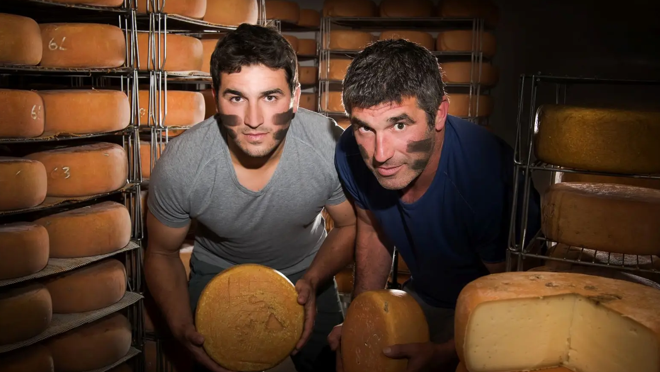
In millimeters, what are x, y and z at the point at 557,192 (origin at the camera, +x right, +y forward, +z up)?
(530, 1356, -15)

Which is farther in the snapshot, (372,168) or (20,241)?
(20,241)

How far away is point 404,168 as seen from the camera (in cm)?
134

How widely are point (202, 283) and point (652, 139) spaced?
141cm

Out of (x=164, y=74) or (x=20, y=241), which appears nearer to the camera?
(x=20, y=241)

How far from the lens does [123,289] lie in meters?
2.26

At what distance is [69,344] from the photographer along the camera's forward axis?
2.07 m

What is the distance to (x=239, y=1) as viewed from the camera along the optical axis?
110 inches

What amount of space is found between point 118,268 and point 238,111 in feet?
3.18

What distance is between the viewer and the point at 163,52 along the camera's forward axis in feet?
7.81

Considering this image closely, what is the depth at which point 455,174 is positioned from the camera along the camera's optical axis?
1.49m

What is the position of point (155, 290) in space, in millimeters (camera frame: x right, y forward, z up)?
(-577, 1896, -343)

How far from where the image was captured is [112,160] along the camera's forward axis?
85.0 inches

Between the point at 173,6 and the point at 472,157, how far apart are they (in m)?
1.60

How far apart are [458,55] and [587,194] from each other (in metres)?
3.67

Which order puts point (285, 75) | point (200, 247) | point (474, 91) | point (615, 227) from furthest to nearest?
point (474, 91)
point (200, 247)
point (285, 75)
point (615, 227)

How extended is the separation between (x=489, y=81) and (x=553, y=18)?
1078 mm

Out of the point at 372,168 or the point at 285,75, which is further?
the point at 285,75

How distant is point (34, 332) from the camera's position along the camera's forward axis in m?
1.87

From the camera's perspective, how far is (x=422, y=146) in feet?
4.39

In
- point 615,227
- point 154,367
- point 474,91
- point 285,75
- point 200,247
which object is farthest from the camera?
point 474,91

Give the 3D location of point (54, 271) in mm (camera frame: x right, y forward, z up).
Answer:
(-929, 1934, -289)

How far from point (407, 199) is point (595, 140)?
501 millimetres
